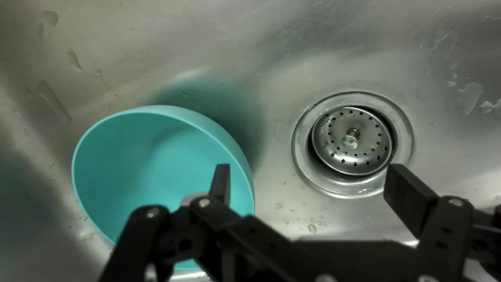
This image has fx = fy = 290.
Operator: To get the teal bowl seen at (150, 152) out of the picture by the shortest sideways route, do I slide it left or right?
Robot: left
Operator: To protect a centred gripper from the drain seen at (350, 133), on which side should a bumper pad go, right or left?
Robot: right
